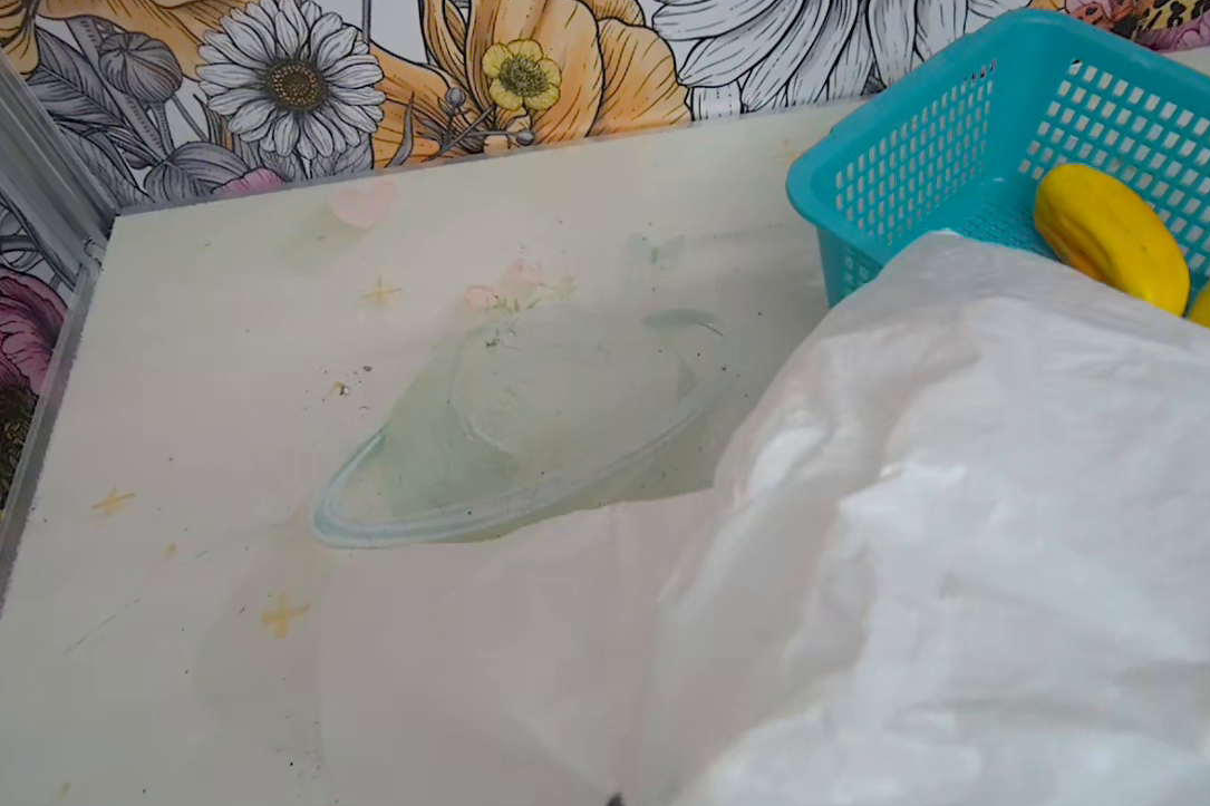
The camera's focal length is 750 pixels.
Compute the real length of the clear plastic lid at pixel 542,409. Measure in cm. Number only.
24.7
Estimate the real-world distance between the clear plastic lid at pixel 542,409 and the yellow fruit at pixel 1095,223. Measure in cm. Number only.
36.8
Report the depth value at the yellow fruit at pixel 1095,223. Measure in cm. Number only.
47.7
